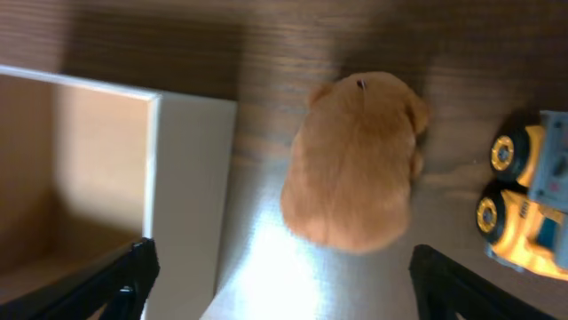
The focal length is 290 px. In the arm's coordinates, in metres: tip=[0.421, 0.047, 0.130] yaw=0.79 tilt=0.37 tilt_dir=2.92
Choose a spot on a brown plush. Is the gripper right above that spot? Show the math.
Brown plush: pixel (356, 164)
Spot straight below the gripper: (305, 208)
Offset right in the picture ≈ 0.026 m
Offset up in the picture ≈ 0.026 m
Picture right, in the arm's axes = (cos(yaw), sin(yaw)) = (cos(0.79), sin(0.79)) = (0.704, 0.710)
Picture up, in the arm's axes = (-sin(yaw), cos(yaw)) = (-0.710, 0.704)
Move = offset right × picture right + offset up × picture up = 0.026 × (0.704, 0.710) + 0.026 × (-0.710, 0.704) = (0.000, 0.037) m
New position = tip + move = (0.421, 0.047) + (0.000, 0.037) = (0.421, 0.084) m
Distance to move = √(0.000² + 0.037²) = 0.037 m
Lined up (within 0.02 m)? 0.037 ≥ 0.02, so no
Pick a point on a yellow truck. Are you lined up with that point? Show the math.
Yellow truck: pixel (521, 220)
Spot straight below the gripper: (305, 208)
Offset right in the picture ≈ 0.120 m
Offset up in the picture ≈ -0.008 m
Picture right, in the arm's axes = (cos(yaw), sin(yaw)) = (cos(0.79), sin(0.79)) = (0.704, 0.710)
Picture up, in the arm's axes = (-sin(yaw), cos(yaw)) = (-0.710, 0.704)
Move = offset right × picture right + offset up × picture up = 0.120 × (0.704, 0.710) + (-0.008) × (-0.710, 0.704) = (0.090, 0.080) m
New position = tip + move = (0.421, 0.047) + (0.090, 0.080) = (0.511, 0.127) m
Distance to move = √(0.090² + 0.080²) = 0.120 m
Lined up (within 0.02 m)? 0.120 ≥ 0.02, so no
